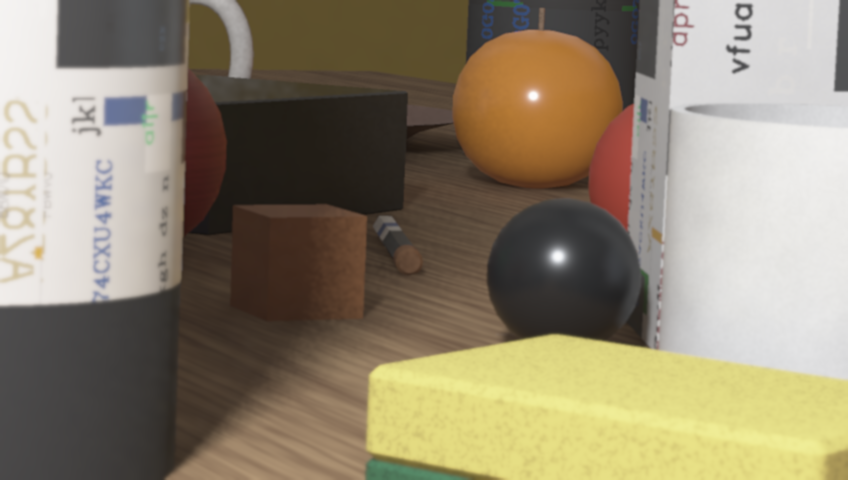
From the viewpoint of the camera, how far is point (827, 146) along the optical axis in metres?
0.565

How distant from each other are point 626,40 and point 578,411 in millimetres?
796

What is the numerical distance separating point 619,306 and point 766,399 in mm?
191

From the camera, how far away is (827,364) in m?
0.570

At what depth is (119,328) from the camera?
50.8cm

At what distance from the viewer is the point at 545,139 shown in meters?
1.134

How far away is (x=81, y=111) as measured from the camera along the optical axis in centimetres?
49.5

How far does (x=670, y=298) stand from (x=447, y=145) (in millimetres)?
788

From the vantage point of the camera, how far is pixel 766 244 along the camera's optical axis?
0.572 metres

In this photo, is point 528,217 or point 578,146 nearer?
point 528,217

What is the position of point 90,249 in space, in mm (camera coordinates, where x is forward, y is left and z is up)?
(500, 65, -2)

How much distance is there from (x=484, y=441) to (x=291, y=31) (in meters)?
4.947

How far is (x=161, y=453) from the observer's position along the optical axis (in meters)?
0.527

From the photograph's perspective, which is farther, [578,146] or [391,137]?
[578,146]

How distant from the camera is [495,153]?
114.5cm

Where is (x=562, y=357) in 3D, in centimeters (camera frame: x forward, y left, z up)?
(54.7, -3.0, -2.5)

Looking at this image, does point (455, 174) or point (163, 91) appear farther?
point (455, 174)

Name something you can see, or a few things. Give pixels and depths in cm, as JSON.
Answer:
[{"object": "ball", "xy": [563, 271], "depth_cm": 68.9}]
